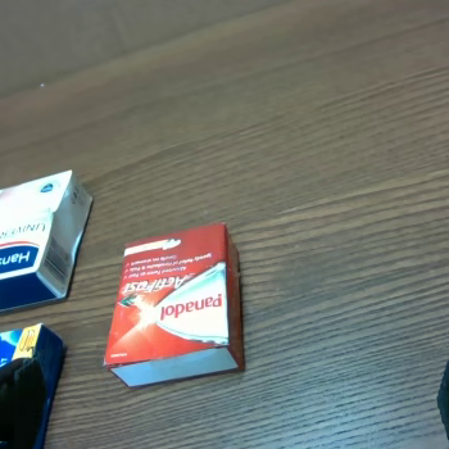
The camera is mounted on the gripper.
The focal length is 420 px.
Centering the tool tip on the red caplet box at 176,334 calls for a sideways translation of 3 centimeters to the left.
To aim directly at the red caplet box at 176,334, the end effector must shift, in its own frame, down.
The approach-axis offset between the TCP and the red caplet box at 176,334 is 10 centimeters.
